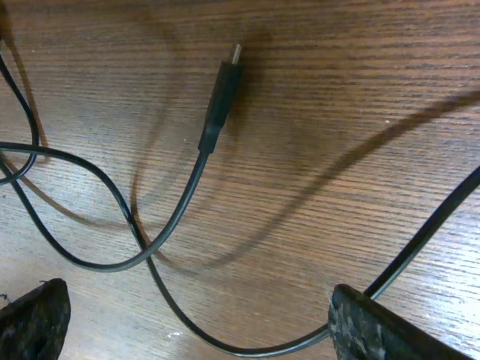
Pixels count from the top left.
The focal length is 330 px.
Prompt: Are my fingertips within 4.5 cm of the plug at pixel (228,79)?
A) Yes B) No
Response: B

